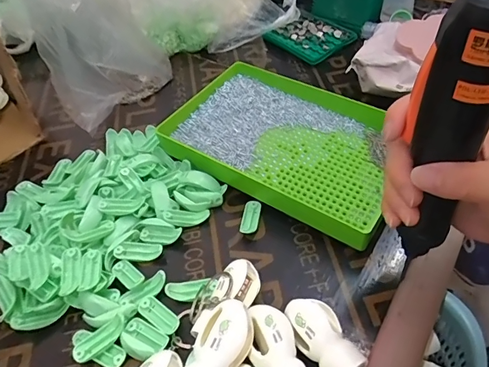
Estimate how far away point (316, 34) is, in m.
0.575
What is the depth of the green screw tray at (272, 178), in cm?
41.7
